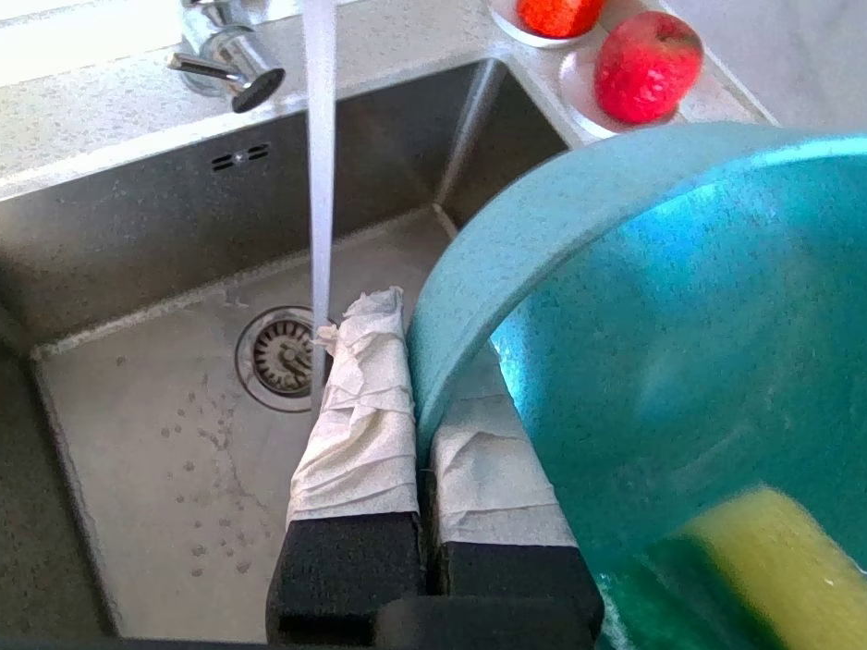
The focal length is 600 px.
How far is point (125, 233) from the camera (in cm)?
51.0
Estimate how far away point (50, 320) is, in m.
0.561
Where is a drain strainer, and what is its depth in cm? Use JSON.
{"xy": [273, 354], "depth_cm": 62.1}
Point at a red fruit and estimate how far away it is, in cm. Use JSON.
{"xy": [651, 52], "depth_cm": 45.1}
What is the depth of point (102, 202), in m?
0.469
